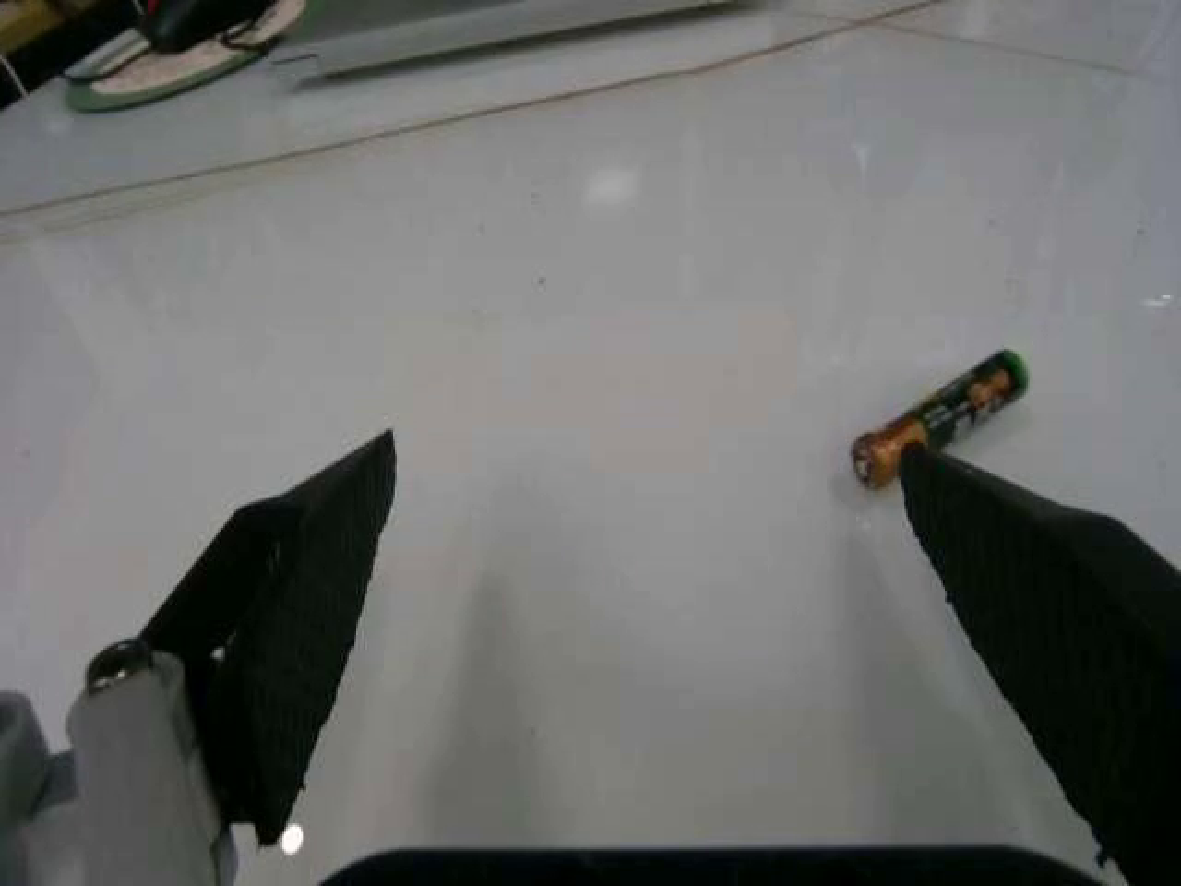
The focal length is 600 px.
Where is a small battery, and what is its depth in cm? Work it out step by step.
Location: (938, 419)
Endpoints: (854, 472), (1024, 367)
Size in pixels = √((1024 - 854)² + (472 - 367)²) = 200 px
Real size ≈ 4.2 cm
Depth = focal length × real size / size in pixels = 600 × 4.2 / 200 = 12.6 cm
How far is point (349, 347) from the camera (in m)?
0.198
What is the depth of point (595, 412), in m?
0.160
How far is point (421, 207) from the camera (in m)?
0.248
